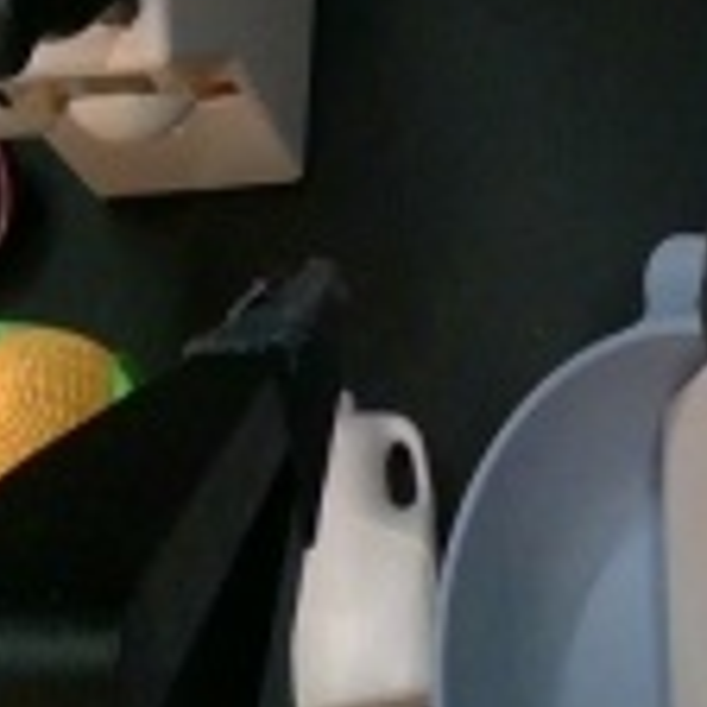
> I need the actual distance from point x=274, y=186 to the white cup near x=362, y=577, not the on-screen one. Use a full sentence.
From point x=274, y=186 to the white cup near x=362, y=577 it is 5 in.
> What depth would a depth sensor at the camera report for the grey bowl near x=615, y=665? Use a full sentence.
The camera sees the grey bowl near x=615, y=665 at a depth of 12 in.
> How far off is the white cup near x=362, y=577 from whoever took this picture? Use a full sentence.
In camera coordinates, the white cup near x=362, y=577 has a depth of 12 in.
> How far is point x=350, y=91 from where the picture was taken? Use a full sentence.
The camera sees point x=350, y=91 at a depth of 15 in.
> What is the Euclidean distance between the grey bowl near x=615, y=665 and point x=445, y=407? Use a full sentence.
A string stretched from the grey bowl near x=615, y=665 to point x=445, y=407 would measure 3 in.
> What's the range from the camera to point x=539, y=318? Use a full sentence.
The range from the camera to point x=539, y=318 is 13 in.
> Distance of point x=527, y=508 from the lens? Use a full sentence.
The z-distance from the camera to point x=527, y=508 is 11 in.
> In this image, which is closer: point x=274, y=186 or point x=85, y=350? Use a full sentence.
Depth-wise, of point x=274, y=186 and point x=85, y=350, the nearer is point x=85, y=350.
